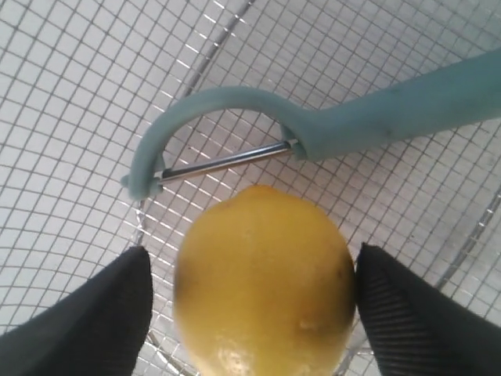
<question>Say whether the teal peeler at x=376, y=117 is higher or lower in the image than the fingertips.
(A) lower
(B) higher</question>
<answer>B</answer>
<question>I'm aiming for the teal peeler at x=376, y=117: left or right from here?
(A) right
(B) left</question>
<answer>A</answer>
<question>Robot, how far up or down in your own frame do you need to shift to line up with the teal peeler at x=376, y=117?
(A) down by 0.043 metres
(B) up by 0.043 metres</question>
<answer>B</answer>
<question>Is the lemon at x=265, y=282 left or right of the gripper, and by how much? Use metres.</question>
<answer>right by 0.003 metres</answer>
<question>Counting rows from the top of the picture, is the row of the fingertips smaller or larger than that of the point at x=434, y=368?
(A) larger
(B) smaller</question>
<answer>B</answer>
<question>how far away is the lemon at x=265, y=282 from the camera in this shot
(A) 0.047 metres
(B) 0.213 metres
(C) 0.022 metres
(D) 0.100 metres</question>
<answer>D</answer>
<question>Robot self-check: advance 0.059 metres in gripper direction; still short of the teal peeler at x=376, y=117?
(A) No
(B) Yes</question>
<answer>A</answer>
